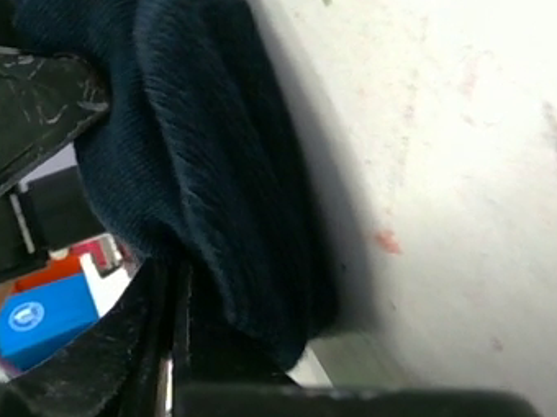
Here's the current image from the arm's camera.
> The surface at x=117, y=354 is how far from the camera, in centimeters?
8.6 cm
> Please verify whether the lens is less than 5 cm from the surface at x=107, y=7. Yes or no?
no
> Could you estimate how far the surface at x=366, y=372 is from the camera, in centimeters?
10.9 cm
